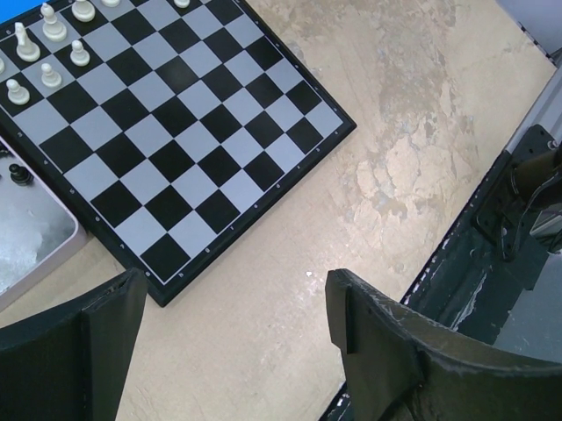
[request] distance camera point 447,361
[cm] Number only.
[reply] 6.5
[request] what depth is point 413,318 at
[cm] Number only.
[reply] 9.6
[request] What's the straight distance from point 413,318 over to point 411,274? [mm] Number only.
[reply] 351
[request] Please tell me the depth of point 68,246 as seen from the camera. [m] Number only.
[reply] 0.282
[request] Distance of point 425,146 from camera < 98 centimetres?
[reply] yes
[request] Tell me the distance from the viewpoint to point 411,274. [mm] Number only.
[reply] 426
